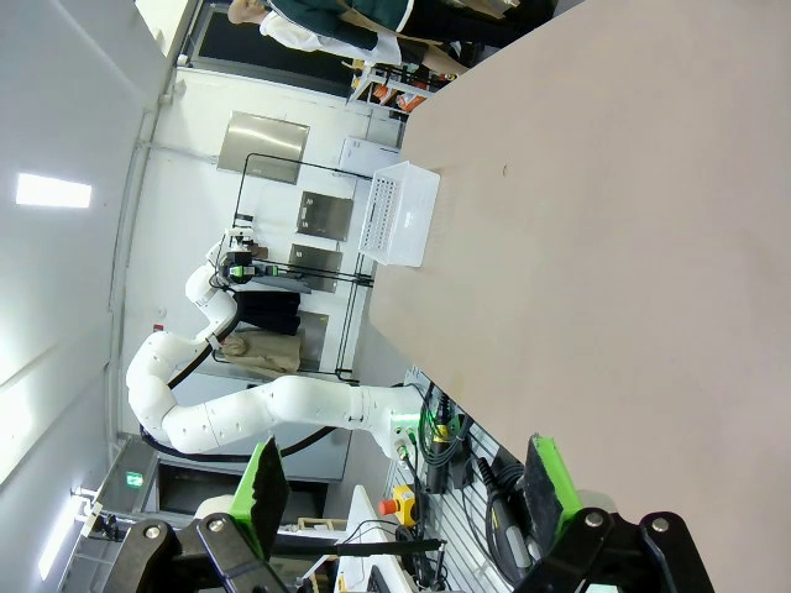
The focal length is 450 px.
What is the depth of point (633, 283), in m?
0.38
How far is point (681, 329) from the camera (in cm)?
31.5
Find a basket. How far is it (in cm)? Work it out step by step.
Location: (398, 211)
Endpoints: (387, 265), (409, 164)
Size in pixels = sqrt((409 - 387)**2 + (265 - 164)**2) = 103 px
True size ~ 20.1 cm
Distance from the camera = focal length * true size / size in pixels = 450 * 20.1 / 103 = 87.8 cm
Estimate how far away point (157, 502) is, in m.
4.12
